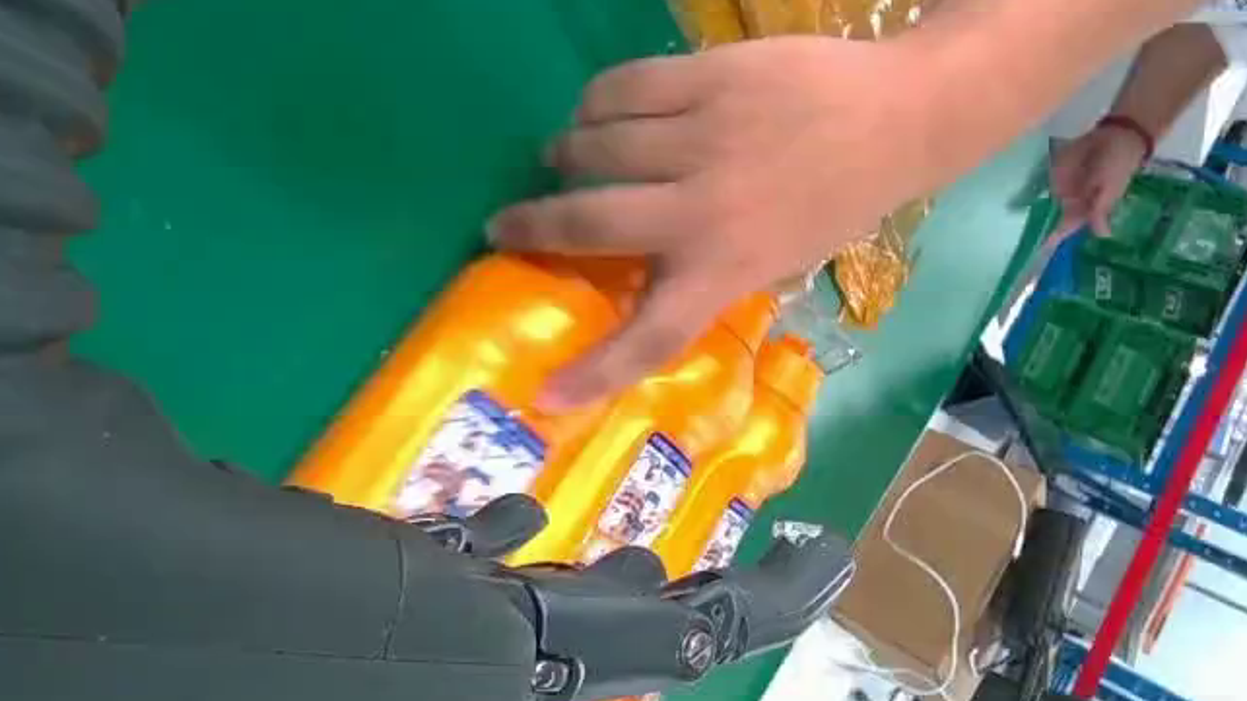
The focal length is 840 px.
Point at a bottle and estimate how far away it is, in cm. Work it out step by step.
Pixel: (439, 441)
Endpoints: (401, 346), (543, 467)
Size in pixels = √((543 - 401)² + (467 - 346)²) = 187 px
True size ≈ 7.2 cm
Depth = focal length · true size / size in pixels = 840 · 7.2 / 187 = 32.3 cm
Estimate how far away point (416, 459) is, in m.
0.296
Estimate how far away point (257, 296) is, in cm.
27.9
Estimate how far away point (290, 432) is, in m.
0.305
